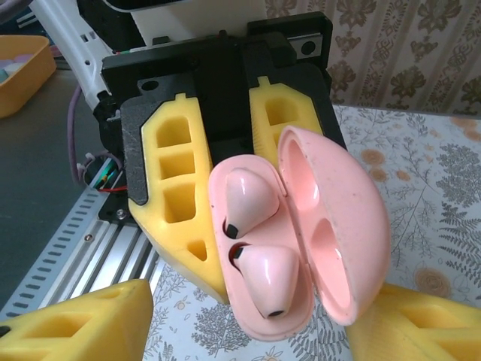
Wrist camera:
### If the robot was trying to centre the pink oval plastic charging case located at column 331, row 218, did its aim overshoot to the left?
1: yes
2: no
1

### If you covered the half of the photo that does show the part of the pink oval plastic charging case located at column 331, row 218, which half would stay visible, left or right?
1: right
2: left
2

